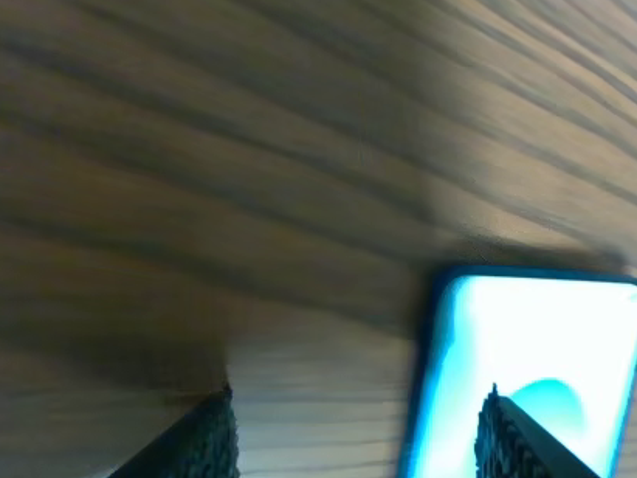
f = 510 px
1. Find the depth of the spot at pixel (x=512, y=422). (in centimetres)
8.3 cm
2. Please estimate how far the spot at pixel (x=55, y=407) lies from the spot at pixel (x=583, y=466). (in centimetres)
8.4 cm
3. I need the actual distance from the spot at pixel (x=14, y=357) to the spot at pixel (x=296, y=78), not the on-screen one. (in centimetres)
6.7 cm
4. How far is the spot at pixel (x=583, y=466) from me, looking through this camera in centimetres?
6.6 cm
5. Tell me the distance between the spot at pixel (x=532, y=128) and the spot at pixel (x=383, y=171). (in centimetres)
4.4 cm
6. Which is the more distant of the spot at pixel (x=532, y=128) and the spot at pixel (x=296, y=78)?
The spot at pixel (x=532, y=128)
